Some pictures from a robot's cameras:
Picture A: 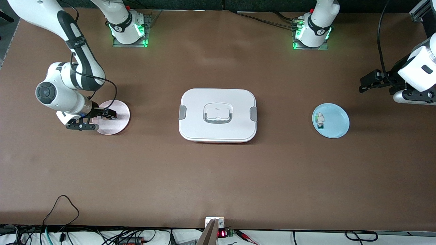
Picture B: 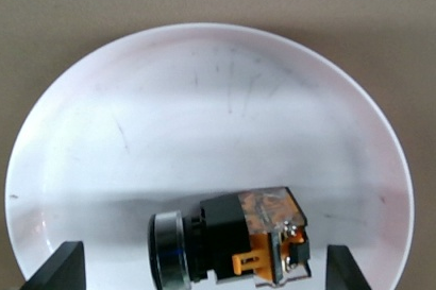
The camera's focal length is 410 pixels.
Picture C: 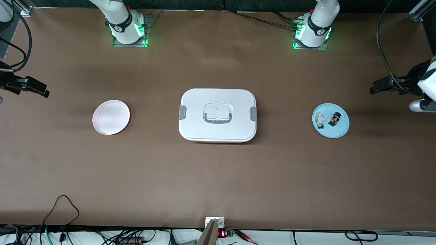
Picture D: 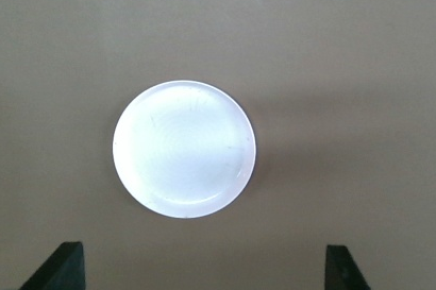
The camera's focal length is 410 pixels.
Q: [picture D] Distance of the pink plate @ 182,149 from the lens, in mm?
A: 550 mm.
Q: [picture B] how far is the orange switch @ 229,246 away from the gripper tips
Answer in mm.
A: 9 mm.
